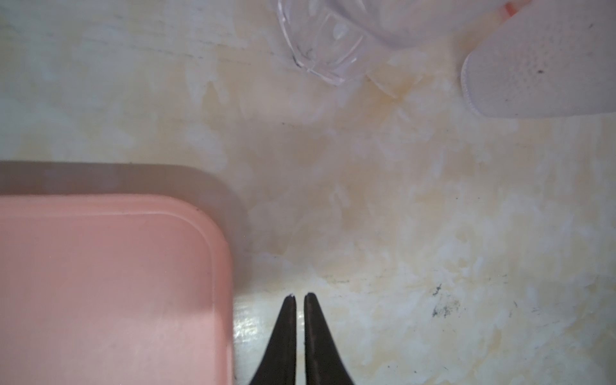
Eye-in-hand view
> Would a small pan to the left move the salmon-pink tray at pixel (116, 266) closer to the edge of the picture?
no
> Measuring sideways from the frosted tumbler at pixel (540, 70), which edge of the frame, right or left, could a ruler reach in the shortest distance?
right
